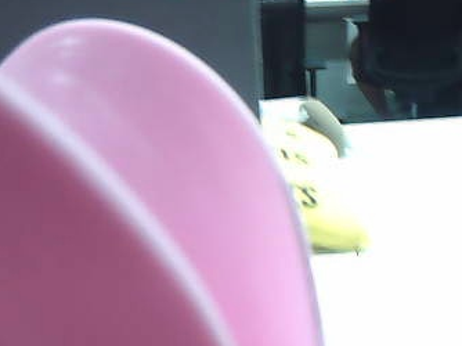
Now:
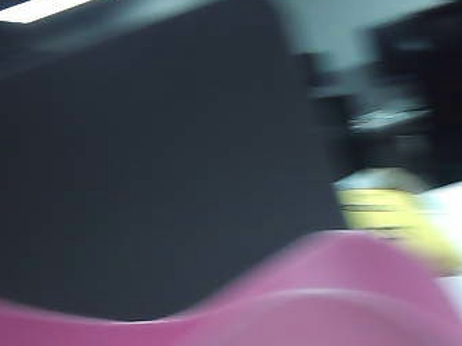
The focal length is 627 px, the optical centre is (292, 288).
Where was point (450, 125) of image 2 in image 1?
[405, 25]
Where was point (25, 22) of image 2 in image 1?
out of view
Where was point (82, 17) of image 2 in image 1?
out of view
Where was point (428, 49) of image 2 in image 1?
out of view
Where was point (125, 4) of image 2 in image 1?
out of view
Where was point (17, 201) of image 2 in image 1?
out of view
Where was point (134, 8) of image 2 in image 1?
out of view
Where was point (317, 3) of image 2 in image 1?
out of view
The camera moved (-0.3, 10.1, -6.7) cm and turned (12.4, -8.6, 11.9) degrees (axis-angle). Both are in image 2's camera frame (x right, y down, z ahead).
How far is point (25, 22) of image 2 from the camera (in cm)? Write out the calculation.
In image 1: out of view, so can't triangulate
Depth ≈ 436.3 cm
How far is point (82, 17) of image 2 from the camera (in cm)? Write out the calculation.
In image 1: out of view, so can't triangulate
Depth ≈ 437.7 cm
